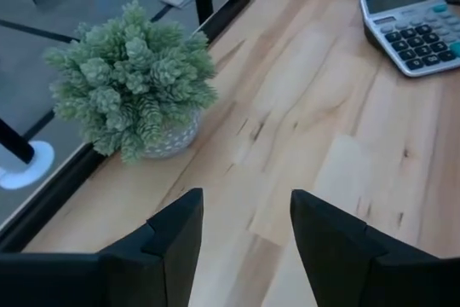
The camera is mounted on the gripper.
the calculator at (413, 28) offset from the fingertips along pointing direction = 32.0 cm
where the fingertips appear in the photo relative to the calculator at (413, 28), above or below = Below
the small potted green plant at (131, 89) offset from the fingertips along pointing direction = 13.2 cm
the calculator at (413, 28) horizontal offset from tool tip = 25.1 cm to the right
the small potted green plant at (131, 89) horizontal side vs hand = Left
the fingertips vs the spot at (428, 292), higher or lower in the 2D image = Higher
